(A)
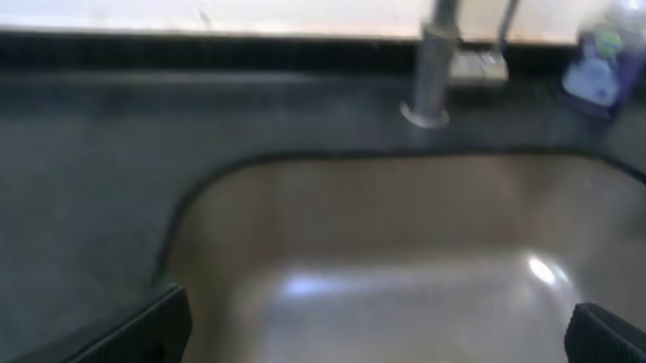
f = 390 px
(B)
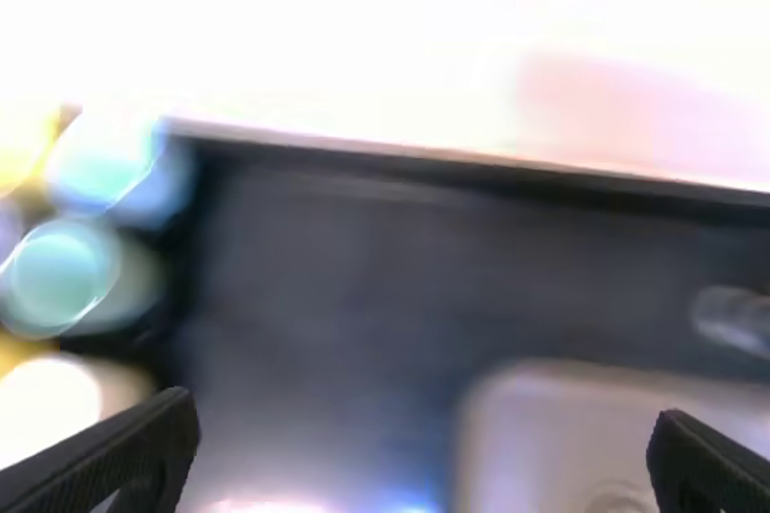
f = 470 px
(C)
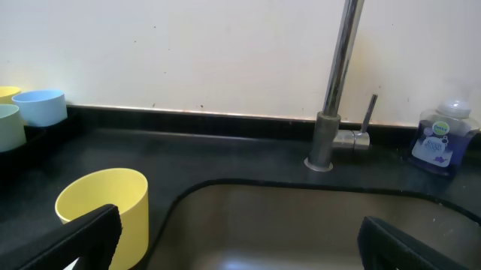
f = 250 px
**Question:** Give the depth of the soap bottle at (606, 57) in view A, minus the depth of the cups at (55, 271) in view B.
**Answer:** 81 mm.

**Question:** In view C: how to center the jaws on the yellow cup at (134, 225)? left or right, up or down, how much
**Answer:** Left: 97 mm and down: 99 mm.

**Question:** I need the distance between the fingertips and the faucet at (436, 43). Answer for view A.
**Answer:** Around 301 mm.

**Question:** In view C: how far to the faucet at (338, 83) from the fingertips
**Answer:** Around 321 mm.

